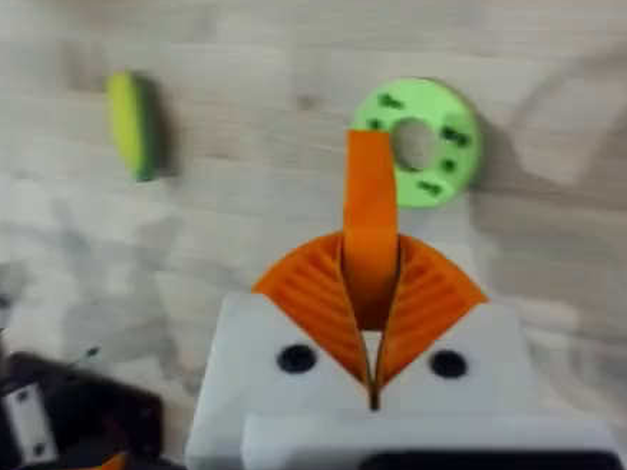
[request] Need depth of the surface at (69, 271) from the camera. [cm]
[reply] 55.0 cm.
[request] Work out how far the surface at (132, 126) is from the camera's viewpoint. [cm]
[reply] 43.9 cm.
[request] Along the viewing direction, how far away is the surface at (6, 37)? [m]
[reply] 0.515 m.
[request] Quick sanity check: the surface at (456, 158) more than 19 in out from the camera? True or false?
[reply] False.
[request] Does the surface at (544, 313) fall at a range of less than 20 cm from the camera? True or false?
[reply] False.
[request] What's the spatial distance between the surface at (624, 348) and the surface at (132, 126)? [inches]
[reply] 15.9 in.
